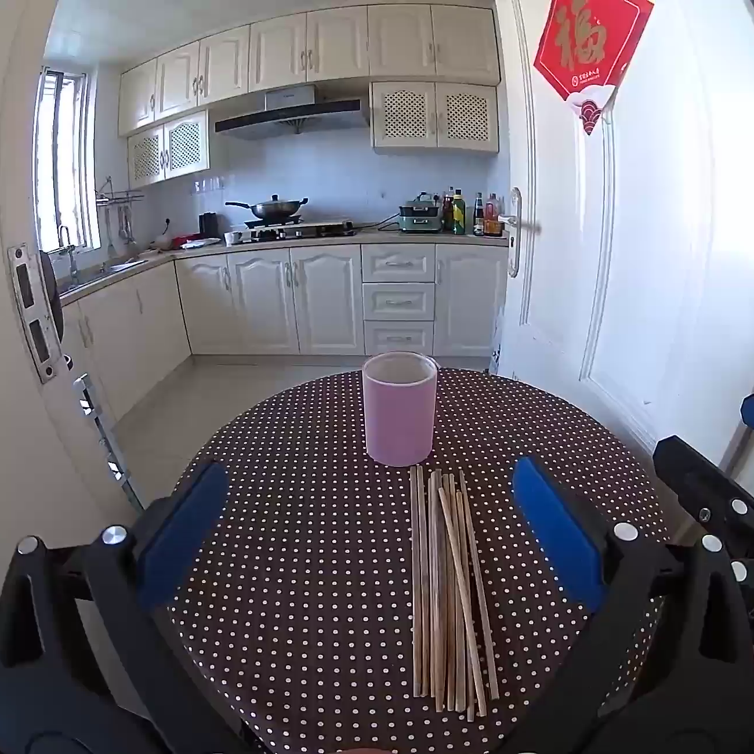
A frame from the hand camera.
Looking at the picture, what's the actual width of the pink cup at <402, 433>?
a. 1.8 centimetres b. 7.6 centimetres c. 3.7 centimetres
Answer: b
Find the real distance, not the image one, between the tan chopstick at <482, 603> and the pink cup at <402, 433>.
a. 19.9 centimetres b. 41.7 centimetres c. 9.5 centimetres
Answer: a
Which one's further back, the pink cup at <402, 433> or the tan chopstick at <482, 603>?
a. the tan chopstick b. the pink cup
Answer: b
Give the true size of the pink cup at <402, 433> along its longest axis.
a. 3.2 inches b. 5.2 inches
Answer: b
